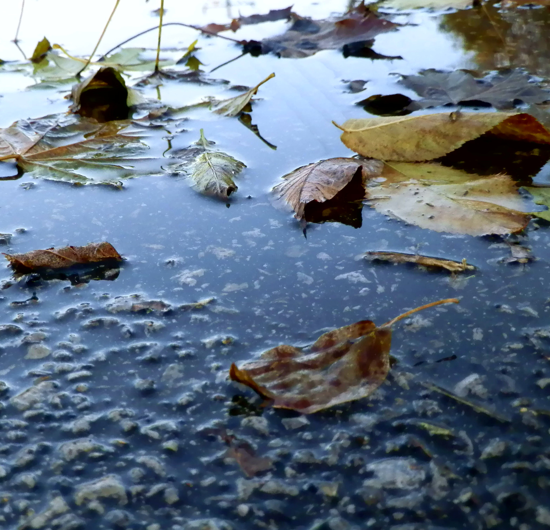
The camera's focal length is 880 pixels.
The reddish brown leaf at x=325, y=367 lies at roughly 28.8 centimeters from the camera.
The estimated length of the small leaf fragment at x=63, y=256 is 4.1 centimeters.
